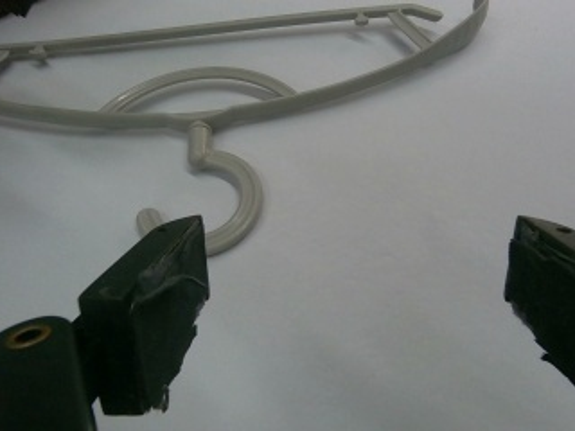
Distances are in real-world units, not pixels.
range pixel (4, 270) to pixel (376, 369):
7.0 inches
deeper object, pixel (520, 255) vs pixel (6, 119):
Pixel (6, 119)
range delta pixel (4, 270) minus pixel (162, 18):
-4.5 inches
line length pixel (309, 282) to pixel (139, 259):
4.4 inches
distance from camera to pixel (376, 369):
6.2 inches
